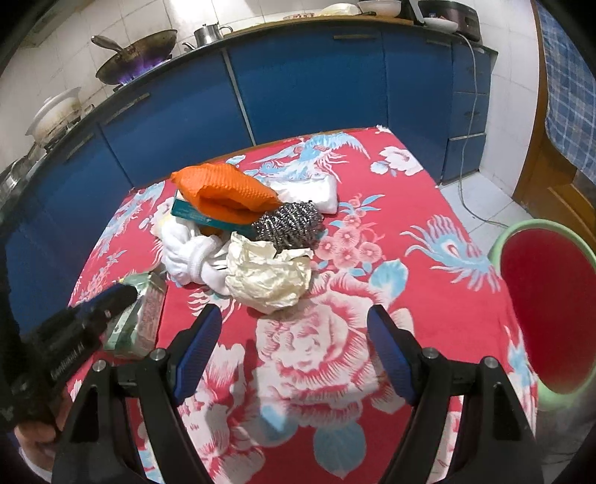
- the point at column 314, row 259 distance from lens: 7.5 inches
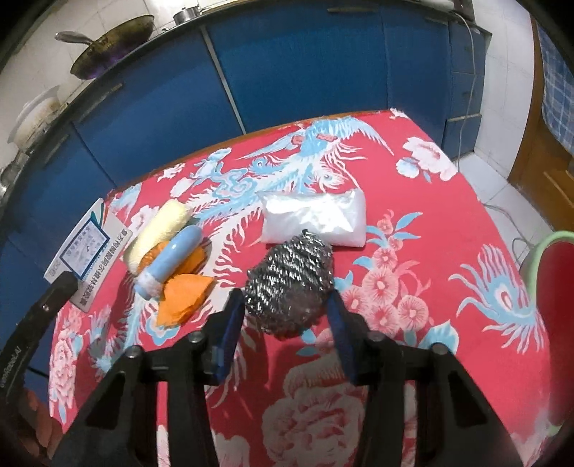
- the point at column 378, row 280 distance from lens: 5.0 inches
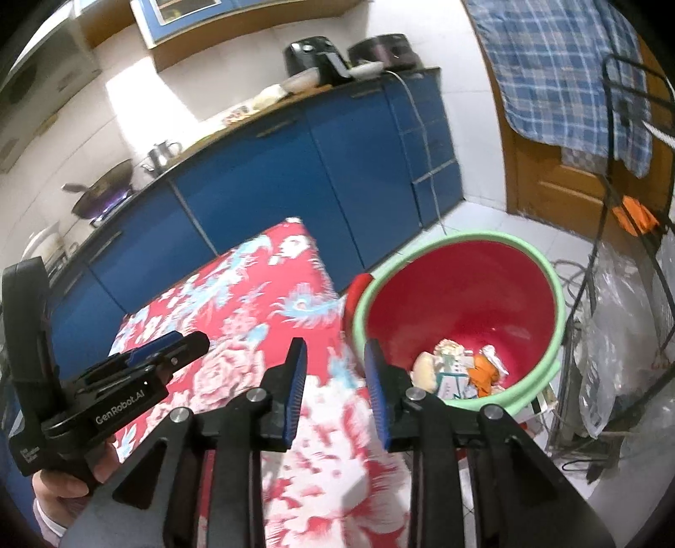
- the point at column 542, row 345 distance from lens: 9.0 inches
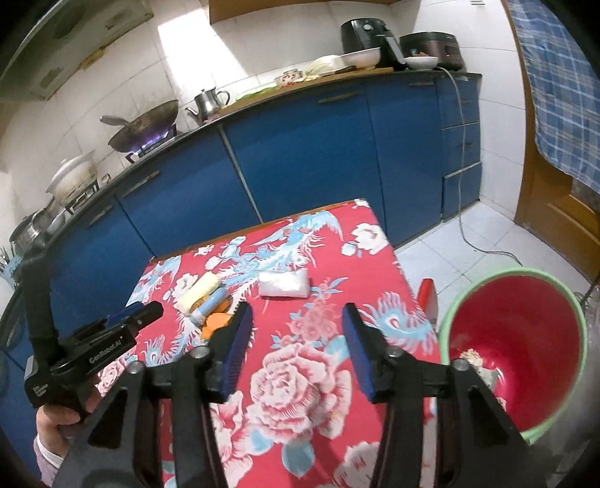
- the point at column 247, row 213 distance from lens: 28.0 inches
